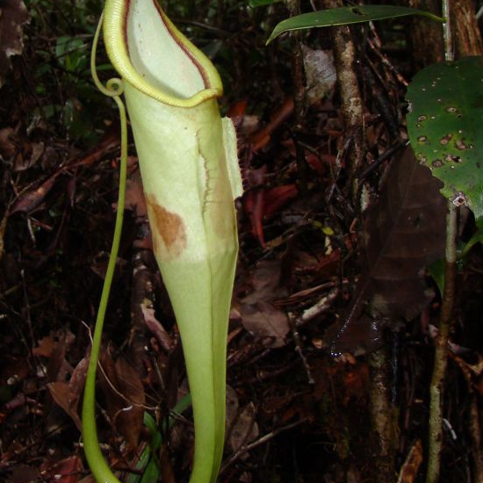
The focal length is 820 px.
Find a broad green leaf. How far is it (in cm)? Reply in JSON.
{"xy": [345, 18], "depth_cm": 27.3}
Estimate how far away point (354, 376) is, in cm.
39.5
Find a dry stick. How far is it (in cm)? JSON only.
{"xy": [438, 364], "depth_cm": 30.2}
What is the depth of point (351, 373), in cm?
39.6
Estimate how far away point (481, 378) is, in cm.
36.0
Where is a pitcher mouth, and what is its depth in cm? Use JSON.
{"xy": [147, 23], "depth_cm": 30.7}
